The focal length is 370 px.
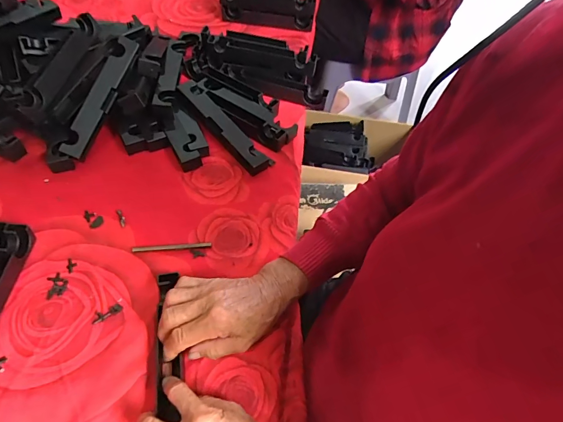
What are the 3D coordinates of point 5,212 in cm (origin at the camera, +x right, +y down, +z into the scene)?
(-36.0, 0.2, 48.4)

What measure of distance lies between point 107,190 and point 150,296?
0.594 ft

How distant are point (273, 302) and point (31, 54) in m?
0.574

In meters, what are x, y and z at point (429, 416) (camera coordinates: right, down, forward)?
(0.089, 0.124, 0.225)

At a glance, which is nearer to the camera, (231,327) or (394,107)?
(231,327)

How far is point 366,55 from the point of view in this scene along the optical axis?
1050mm

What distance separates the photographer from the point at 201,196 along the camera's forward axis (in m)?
0.527

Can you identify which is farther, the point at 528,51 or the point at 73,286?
the point at 73,286

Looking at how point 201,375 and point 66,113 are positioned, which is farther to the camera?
point 66,113

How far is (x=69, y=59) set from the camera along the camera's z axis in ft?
1.827

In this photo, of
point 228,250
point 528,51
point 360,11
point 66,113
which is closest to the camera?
point 528,51

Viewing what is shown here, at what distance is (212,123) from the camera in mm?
581

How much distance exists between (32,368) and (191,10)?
776mm

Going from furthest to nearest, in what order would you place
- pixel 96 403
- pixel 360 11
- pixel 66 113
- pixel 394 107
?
pixel 394 107 > pixel 360 11 > pixel 66 113 > pixel 96 403

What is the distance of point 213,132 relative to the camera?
585mm

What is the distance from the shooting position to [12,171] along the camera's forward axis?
1.729 ft

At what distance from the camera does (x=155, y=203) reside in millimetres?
518

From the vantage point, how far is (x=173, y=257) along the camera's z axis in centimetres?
46.6

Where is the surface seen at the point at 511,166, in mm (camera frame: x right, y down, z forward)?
(131, -25, 212)

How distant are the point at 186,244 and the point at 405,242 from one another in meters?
0.295

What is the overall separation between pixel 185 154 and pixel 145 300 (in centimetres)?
21.9

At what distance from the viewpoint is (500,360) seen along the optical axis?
0.614ft

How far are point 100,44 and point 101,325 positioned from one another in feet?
1.482
